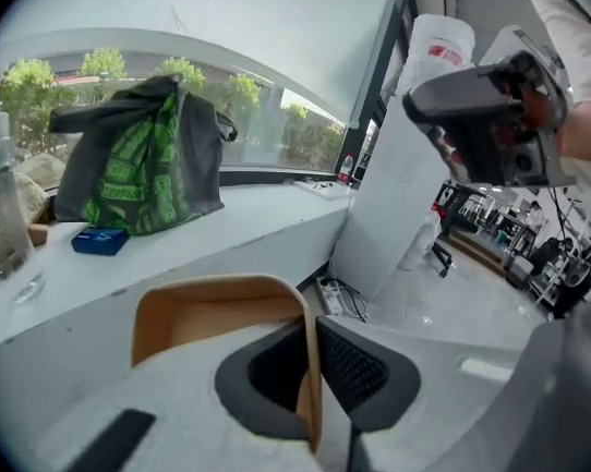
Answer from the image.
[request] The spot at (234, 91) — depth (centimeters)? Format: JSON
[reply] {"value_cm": 43.5}
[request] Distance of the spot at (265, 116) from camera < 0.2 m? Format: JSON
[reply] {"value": false}
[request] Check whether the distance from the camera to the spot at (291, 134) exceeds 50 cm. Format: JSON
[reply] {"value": true}
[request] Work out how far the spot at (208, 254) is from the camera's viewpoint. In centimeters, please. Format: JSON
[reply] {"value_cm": 23.4}
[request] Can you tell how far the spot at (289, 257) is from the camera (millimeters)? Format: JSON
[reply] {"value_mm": 442}
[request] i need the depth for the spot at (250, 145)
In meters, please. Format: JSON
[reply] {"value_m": 0.603}
